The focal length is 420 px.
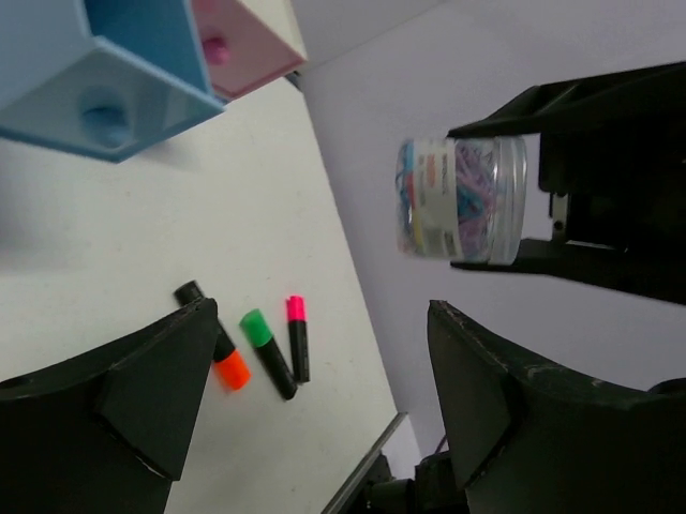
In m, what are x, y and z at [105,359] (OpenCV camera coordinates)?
(-0.049, 0.021, 0.089)

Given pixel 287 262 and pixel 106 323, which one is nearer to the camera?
pixel 106 323

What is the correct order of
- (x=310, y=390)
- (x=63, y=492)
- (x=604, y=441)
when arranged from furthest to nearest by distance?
(x=310, y=390) > (x=63, y=492) > (x=604, y=441)

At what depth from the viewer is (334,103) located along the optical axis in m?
0.897

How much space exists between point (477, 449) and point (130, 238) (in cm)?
31.4

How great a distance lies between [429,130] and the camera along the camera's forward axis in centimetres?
82.1

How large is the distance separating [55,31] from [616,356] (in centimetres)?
82.4

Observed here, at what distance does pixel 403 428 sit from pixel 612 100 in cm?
69.7

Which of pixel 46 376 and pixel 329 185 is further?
pixel 329 185

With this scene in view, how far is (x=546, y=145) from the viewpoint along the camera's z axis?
0.787 ft

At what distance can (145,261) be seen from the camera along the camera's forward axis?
1.114ft

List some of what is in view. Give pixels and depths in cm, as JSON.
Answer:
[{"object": "pink drawer", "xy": [242, 43], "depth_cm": 30.3}]

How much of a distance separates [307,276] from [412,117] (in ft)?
1.400

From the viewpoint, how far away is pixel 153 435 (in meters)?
0.101

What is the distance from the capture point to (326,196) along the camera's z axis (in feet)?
2.615

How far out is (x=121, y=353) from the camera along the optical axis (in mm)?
93

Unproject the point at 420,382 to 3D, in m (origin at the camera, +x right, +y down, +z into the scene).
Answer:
(0.166, 0.235, 0.811)

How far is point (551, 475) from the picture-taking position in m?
0.065
